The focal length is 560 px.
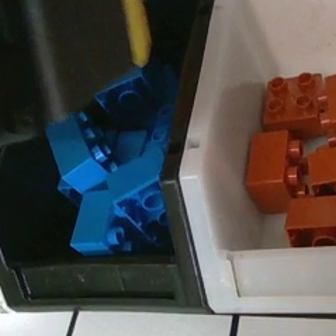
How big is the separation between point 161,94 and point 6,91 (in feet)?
0.537

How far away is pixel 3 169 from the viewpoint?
299 millimetres

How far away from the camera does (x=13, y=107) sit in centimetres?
17.2

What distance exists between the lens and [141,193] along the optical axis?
0.273 metres

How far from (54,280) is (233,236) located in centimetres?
10.0

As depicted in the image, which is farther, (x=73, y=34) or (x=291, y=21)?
(x=291, y=21)

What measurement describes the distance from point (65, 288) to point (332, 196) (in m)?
0.141

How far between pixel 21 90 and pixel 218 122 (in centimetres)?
10.3

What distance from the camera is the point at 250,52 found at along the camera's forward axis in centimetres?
30.1

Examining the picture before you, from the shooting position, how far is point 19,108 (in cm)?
17.3

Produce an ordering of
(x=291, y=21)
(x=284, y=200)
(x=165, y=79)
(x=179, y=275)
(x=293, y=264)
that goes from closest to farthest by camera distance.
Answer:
(x=293, y=264) → (x=179, y=275) → (x=284, y=200) → (x=291, y=21) → (x=165, y=79)

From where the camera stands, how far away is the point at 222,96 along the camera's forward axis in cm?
25.7

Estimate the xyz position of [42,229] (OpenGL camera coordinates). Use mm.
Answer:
(-71, -35, -319)

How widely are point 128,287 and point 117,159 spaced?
0.285 ft

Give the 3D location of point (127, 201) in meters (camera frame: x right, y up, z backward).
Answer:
(-0.020, -0.017, -0.277)

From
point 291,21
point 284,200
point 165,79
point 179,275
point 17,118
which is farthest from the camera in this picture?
point 165,79

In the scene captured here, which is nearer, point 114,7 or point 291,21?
point 114,7

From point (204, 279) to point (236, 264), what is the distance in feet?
0.056

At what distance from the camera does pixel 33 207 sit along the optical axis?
12.40 inches

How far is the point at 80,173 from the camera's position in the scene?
293mm

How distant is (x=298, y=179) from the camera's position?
0.875ft

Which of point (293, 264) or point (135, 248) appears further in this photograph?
point (135, 248)

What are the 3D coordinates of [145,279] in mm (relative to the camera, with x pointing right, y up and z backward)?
(-10, -52, -262)
